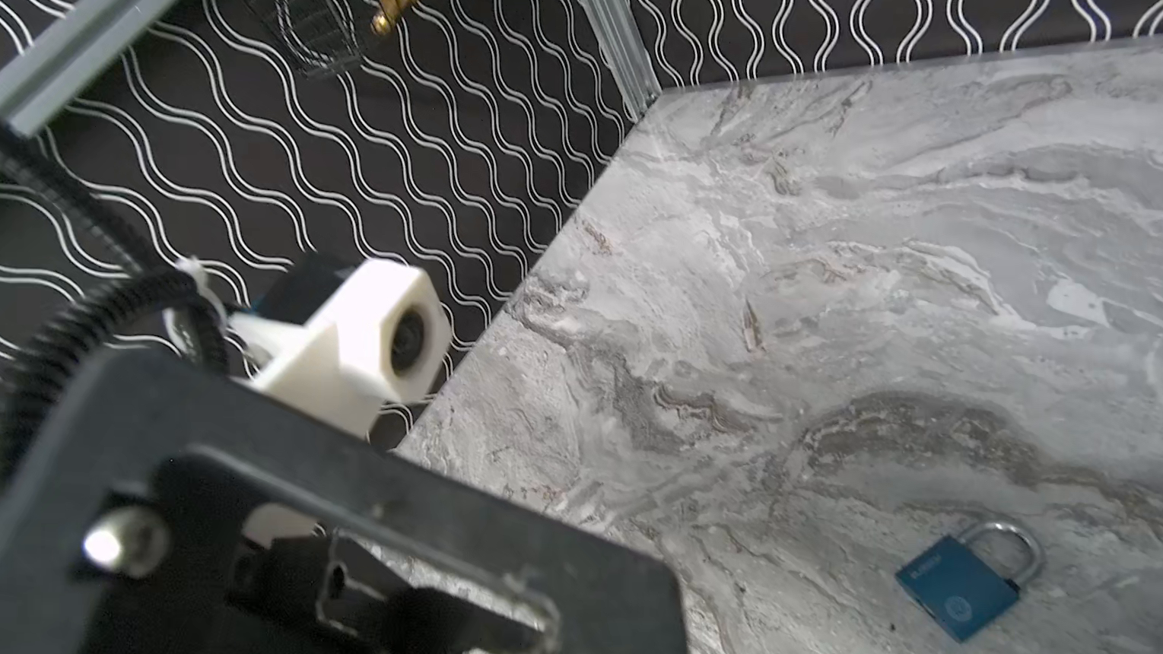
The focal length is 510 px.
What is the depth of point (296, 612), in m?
0.111
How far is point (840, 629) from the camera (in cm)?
28.1
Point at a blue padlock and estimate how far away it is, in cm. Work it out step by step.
Position in the image: (959, 589)
Edges: (926, 610), (1028, 533)
Span in the image = sqrt((1028 - 926)^2 + (610 - 533)^2) = 128 px
True span: about 6.8 cm
Depth = focal length * true span / span in the image = 510 * 6.8 / 128 = 27.1 cm
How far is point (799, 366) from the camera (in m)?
0.375
